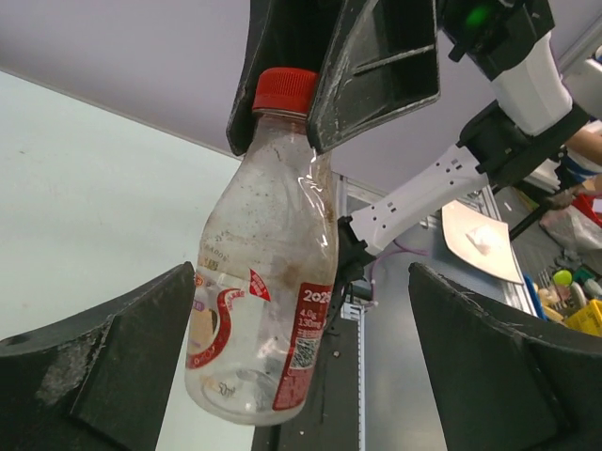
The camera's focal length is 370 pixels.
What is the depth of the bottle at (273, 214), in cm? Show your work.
Actual size ~ 14.8 cm
Opposite edges: (244, 424), (294, 68)
Apparent size = sqrt((294 - 244)**2 + (424 - 68)**2) = 359 px
Distance from the camera = focal length * actual size / apparent size = 370 * 14.8 / 359 = 15.3 cm
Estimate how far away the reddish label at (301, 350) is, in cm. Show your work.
Actual size ~ 5.4 cm
Opposite edges: (288, 408), (317, 284)
Apparent size = sqrt((317 - 288)**2 + (408 - 284)**2) = 127 px
Distance from the camera = focal length * actual size / apparent size = 370 * 5.4 / 127 = 15.7 cm
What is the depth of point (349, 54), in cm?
14.8
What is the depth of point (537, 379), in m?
0.067
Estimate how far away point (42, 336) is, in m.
0.078
